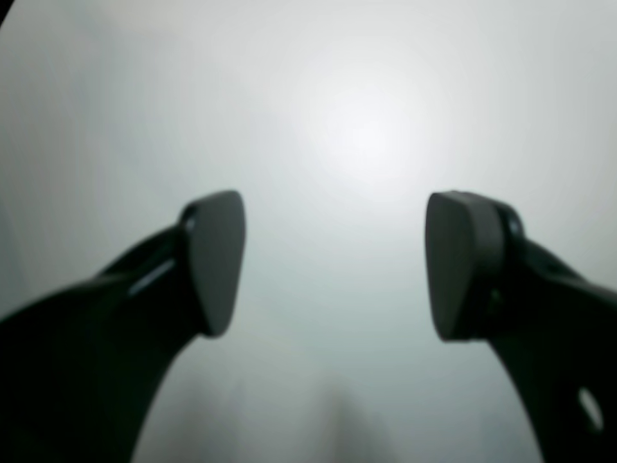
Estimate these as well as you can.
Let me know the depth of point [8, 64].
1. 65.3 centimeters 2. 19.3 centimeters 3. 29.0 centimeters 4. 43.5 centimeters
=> 3. 29.0 centimeters
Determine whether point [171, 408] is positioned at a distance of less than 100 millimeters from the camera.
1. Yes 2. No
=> 2. No
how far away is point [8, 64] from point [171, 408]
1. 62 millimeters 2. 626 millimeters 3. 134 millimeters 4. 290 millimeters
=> 4. 290 millimeters
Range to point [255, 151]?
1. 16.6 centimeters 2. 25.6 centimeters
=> 2. 25.6 centimeters
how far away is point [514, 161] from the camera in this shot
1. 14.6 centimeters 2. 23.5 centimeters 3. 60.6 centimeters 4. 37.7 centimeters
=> 2. 23.5 centimeters
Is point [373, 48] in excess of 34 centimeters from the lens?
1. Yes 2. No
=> 2. No
